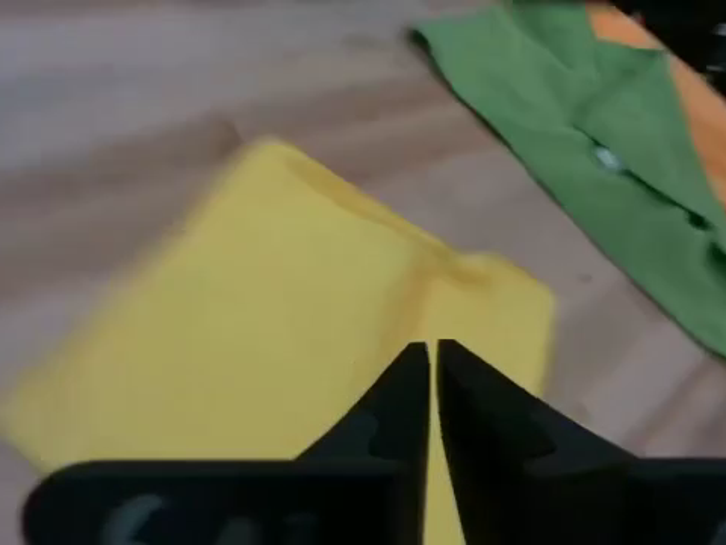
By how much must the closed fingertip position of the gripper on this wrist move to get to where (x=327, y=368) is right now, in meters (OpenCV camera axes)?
(-0.032, 0.027, 0.129)

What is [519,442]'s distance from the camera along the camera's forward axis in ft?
0.199

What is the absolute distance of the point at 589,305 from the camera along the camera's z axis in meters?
0.318

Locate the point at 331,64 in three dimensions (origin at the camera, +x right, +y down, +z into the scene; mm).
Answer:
(-22, -150, 356)

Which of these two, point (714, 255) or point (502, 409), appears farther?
point (714, 255)

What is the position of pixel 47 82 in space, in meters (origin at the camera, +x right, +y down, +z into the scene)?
(-0.170, -0.102, 0.270)

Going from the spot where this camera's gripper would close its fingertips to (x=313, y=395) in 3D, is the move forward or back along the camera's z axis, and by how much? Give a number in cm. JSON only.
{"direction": "forward", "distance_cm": 12.0}

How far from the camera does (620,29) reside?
1.635 feet

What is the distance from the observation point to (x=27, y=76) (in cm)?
26.7

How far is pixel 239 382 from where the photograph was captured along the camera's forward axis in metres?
0.221

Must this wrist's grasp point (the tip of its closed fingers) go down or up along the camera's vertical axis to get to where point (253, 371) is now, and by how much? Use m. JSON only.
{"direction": "down", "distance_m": 0.025}

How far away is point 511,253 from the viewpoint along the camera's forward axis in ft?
1.046

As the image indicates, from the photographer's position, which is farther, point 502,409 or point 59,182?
point 59,182

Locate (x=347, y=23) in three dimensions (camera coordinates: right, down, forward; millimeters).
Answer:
(-12, -196, 386)

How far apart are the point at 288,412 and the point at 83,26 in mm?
260

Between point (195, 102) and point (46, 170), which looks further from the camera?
point (195, 102)

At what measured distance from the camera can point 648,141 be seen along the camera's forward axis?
399mm

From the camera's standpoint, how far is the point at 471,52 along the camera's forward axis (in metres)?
0.402

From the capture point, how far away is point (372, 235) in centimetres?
28.9

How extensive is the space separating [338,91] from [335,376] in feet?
0.672

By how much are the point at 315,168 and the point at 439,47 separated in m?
0.173

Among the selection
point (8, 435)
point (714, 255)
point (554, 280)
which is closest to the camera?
point (8, 435)

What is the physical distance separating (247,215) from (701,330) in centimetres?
31.9

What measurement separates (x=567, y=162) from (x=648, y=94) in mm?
118

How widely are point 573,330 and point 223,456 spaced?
8.61 inches

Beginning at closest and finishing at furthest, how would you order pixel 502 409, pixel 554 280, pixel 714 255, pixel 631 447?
pixel 502 409
pixel 631 447
pixel 554 280
pixel 714 255

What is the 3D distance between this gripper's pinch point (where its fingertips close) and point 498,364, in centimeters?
17.6
